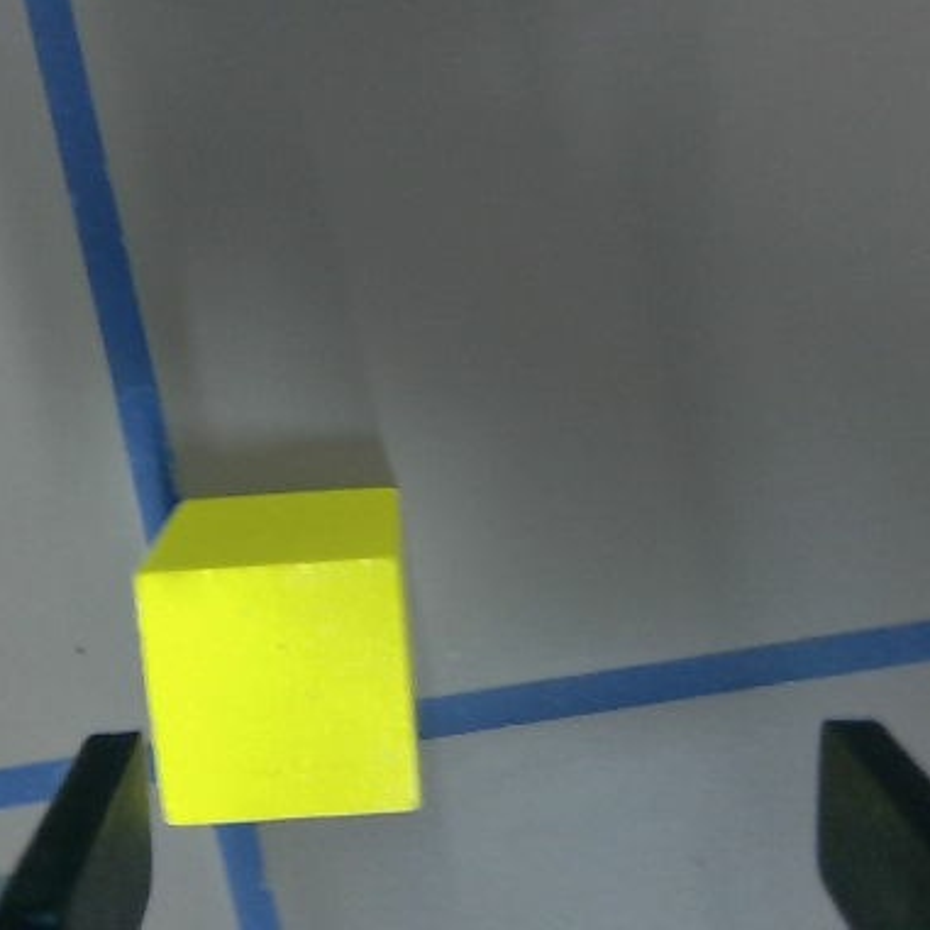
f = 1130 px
The block is how far from the camera? Around 21.1 centimetres.
narrower than 10 centimetres, the block? Yes.
